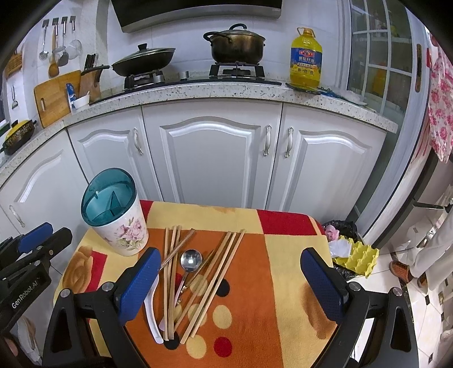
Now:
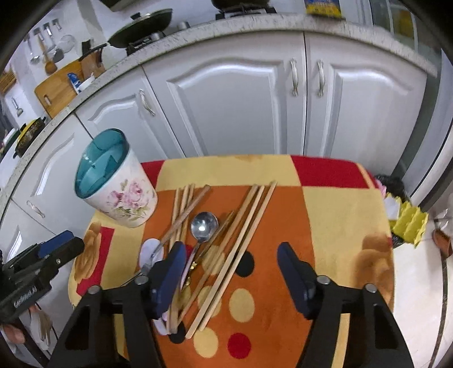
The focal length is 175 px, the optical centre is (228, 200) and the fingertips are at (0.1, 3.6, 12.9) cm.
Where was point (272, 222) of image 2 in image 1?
[242, 259]
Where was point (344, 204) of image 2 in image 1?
[296, 247]
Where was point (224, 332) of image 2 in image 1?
[210, 337]
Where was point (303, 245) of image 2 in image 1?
[265, 275]
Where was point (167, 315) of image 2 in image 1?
[165, 326]
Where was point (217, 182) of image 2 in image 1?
[200, 227]
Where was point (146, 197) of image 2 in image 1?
[143, 233]
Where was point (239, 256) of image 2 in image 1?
[218, 282]
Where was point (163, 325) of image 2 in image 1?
[160, 335]
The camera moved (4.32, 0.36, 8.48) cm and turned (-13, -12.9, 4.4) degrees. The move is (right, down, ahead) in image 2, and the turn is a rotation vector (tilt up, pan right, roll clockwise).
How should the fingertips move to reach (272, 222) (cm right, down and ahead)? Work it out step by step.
Match in image 1: (242, 259)
Lens distortion: too large to triangulate
Estimated depth ≈ 23.0 cm
Right of the camera = (x − centre x) × depth ÷ focal length = (272 − 228) × 23.0 ÷ 175 = 5.8 cm
Down from the camera = (y − centre y) × depth ÷ focal length = (222 − 200) × 23.0 ÷ 175 = 2.9 cm
From the fingertips = (right, down, depth) − fingertips = (5.8, 2.9, 23.0) − (0.1, 3.6, 12.9) = (5.7, -0.7, 10.1) cm
Would the fingertips close on that exact spot? no
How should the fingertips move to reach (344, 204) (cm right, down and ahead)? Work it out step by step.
Match in image 1: (296, 247)
Lens distortion: too large to triangulate
Estimated depth ≈ 21.6 cm
Right of the camera ≈ 17.1 cm
Down from the camera ≈ 0.6 cm
From the fingertips = (right, down, depth) − fingertips = (17.1, 0.6, 21.6) − (0.1, 3.6, 12.9) = (17.0, -3.0, 8.7) cm
Would the fingertips close on that exact spot? no
